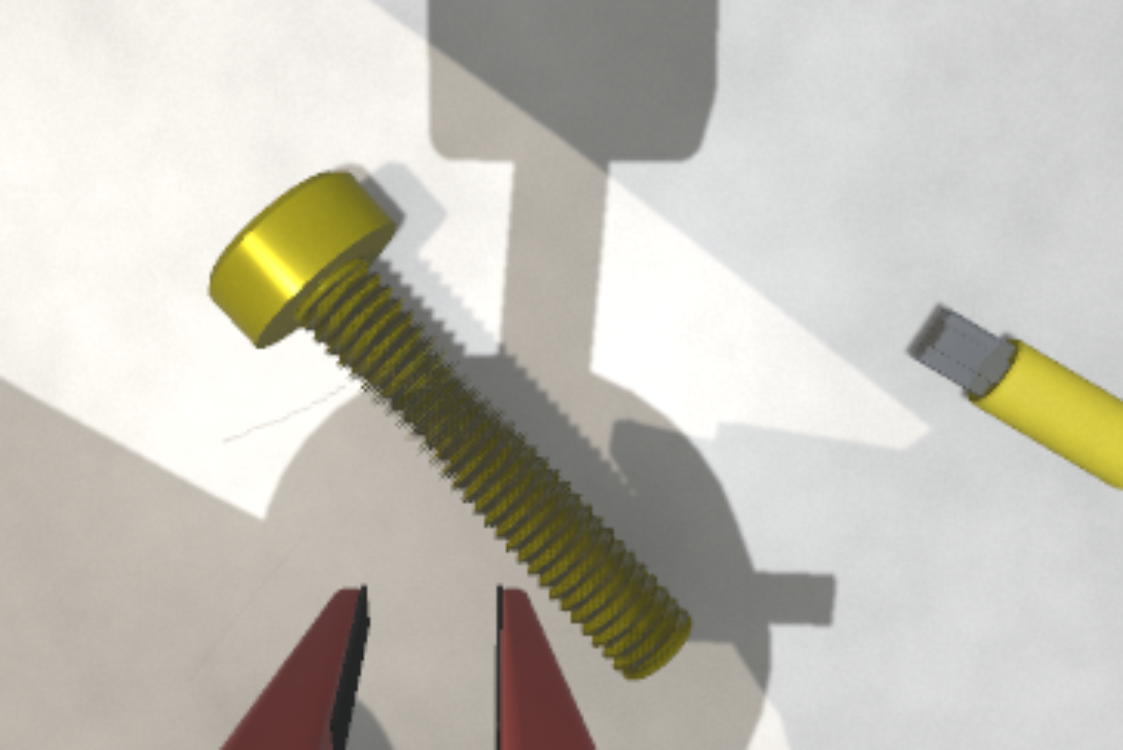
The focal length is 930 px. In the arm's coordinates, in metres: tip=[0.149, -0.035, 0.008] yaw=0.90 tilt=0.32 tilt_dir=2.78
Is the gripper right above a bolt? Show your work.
Bolt: pixel (504, 479)
Where the gripper would land: (491, 483)
Error right in the picture ≈ 0.003 m
Error up in the picture ≈ 0.001 m
Picture right, in the arm's axes = (cos(yaw), sin(yaw)) = (cos(0.90), sin(0.90)) = (0.622, 0.783)
Picture up, in the arm's axes = (-sin(yaw), cos(yaw)) = (-0.783, 0.622)
Move = error right × picture right + error up × picture up = 0.003 × (0.622, 0.783) + 0.001 × (-0.783, 0.622) = (0.001, 0.003) m
New position = tip + move = (0.149, -0.035) + (0.001, 0.003) = (0.150, -0.032) m
Distance to move = √(0.001² + 0.003²) = 0.003 m
Lined up (within 0.02 m)? 0.003 < 0.02, so yes
